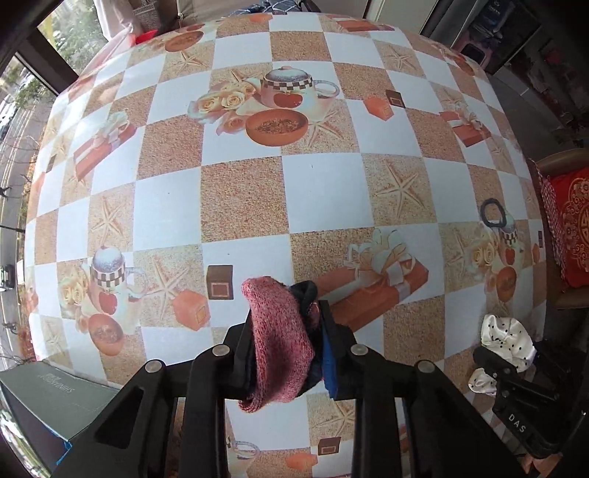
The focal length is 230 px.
So how far away from us is the spot at column 130, row 154 in this picture?
It's roughly 163 millimeters from the lens.
From this vantage point, how far off is the spot at column 403, row 351?
It's 157 millimeters away.
From where this photo was taken, how far away is the spot at column 317, row 271?
Depth: 161 millimeters.
What's the distance between the spot at column 403, row 351 and the spot at column 362, row 259?
Approximately 87 millimeters.
What is the depth value of the spot at column 476, row 231?
169 millimeters from the camera.
need distance the spot at column 323, row 186 to the spot at column 476, row 231
~166 millimeters
